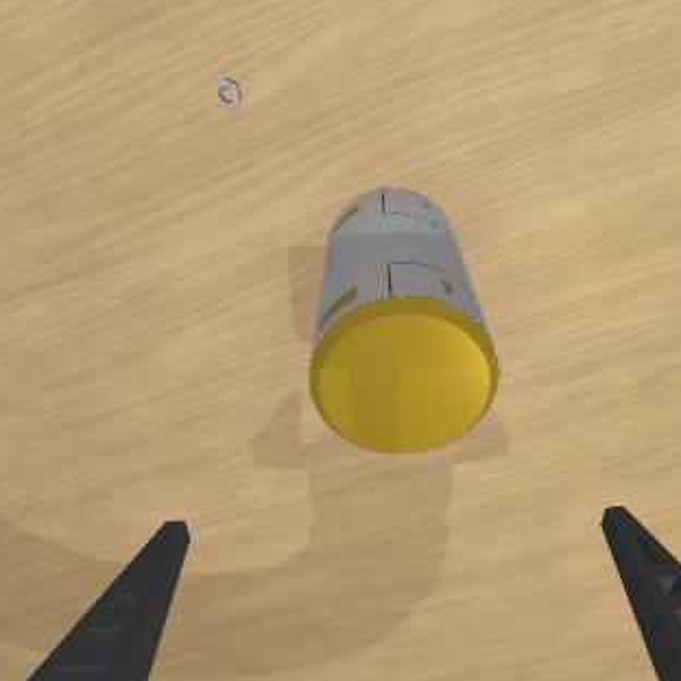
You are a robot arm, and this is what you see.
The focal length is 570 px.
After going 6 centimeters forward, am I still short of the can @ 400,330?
Yes
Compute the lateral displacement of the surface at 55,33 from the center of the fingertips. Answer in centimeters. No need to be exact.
13 centimeters left
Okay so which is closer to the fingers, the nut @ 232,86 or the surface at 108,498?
The nut @ 232,86
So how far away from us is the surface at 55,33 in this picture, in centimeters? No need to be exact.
Around 23 centimeters
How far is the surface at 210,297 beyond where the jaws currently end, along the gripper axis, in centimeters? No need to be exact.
Around 20 centimeters
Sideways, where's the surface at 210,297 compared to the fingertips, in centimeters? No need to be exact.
9 centimeters left
